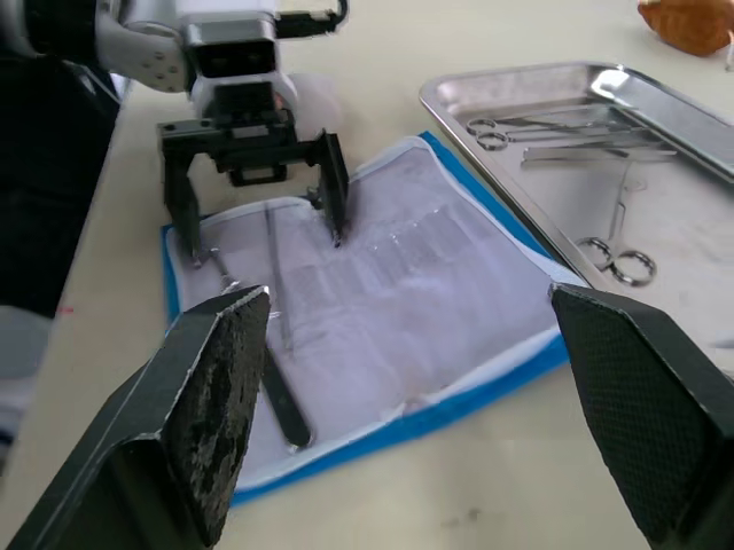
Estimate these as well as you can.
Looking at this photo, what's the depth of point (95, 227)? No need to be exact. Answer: Roughly 26 centimeters.
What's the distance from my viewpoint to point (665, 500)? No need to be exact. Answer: Roughly 6 centimeters.
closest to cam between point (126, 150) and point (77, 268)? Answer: Point (77, 268).
